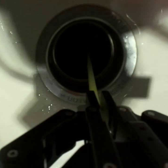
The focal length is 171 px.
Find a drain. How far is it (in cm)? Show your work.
Location: (131, 53)
Edges: (36, 66), (135, 39)
Size in pixels = √((135 − 36)² + (66 − 39)²) = 103 px
Physical size ≈ 11.3 cm
Distance from the camera = focal length × physical size ÷ size in pixels = 171 × 11.3 ÷ 103 = 18.8 cm
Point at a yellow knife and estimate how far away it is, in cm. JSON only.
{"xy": [92, 80], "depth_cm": 18.4}
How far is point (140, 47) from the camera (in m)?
0.19
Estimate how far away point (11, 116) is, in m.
0.22
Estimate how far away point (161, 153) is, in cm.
7.6
